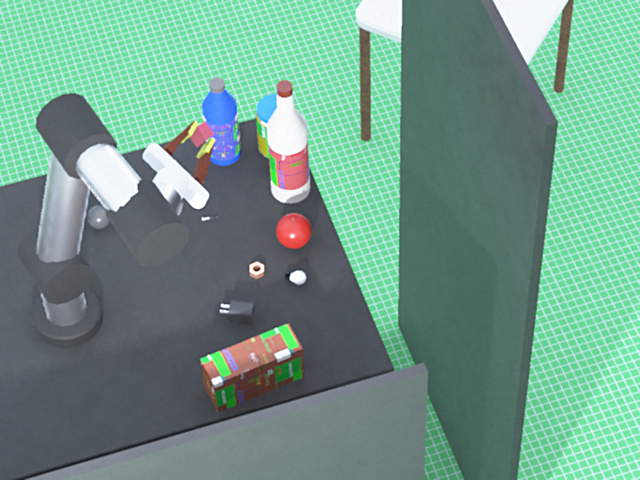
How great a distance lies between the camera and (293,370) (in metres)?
3.407

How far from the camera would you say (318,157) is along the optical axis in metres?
4.922

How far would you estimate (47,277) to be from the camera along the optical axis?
10.908 ft

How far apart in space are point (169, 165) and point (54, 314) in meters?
0.417

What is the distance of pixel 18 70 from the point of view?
16.835 ft

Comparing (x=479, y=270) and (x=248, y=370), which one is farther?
(x=479, y=270)

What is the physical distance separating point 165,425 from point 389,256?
144.1 centimetres

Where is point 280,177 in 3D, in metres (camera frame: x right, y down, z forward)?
(-0.076, -0.119, 3.622)

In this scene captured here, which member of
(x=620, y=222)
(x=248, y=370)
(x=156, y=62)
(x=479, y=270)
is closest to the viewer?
(x=248, y=370)

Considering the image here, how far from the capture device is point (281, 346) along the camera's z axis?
3369 mm

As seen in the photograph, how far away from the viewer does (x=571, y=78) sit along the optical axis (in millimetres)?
5061

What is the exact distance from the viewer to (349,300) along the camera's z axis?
11.614 ft

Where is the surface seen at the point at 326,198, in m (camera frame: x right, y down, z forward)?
(0.017, -0.106, 4.841)

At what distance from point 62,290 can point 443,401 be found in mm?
1251

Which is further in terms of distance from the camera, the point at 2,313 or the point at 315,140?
the point at 315,140

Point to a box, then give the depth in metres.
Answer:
[253, 367], 3.345 metres

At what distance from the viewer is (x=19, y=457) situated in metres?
3.357

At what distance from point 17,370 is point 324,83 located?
1826 mm
